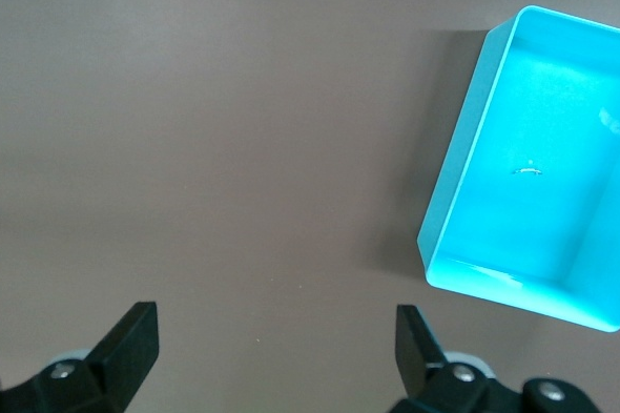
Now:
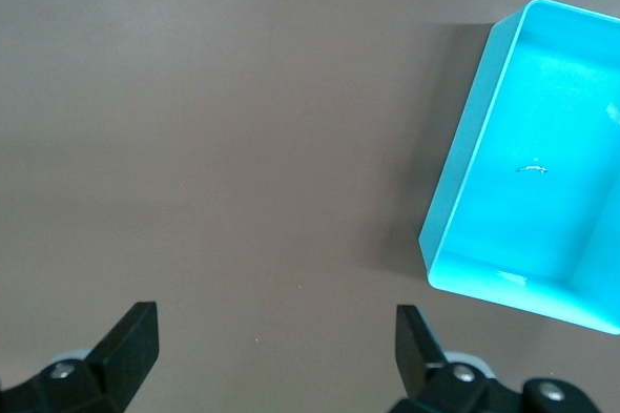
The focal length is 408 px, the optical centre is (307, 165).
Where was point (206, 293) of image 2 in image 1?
[208, 293]
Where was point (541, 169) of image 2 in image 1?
[536, 172]
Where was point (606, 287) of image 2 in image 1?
[600, 286]
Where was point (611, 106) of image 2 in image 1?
[602, 111]
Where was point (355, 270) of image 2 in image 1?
[355, 270]
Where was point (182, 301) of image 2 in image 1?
[184, 300]
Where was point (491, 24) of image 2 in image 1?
[486, 31]
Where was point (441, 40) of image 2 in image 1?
[438, 46]
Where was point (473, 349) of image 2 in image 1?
[472, 348]
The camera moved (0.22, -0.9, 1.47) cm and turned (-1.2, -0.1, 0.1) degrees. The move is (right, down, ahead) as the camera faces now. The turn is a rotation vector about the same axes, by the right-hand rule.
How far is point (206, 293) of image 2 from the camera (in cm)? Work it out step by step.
Match in image 1: (208, 293)
Lens distortion: small
With the camera's turn undone = (208, 293) rotated by (1.2, 0.1, -0.1) degrees = (210, 284)
Shift in y = 284 - 293 = -9 px, too small to triangulate
Depth ~ 59.0 cm
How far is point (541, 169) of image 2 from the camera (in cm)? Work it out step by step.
Match in image 1: (536, 172)
Lens distortion: small
With the camera's turn undone = (536, 172) rotated by (1.2, 0.1, -0.1) degrees = (537, 163)
Shift in y = 163 - 169 = -6 px, too small to triangulate
Depth ~ 52.6 cm
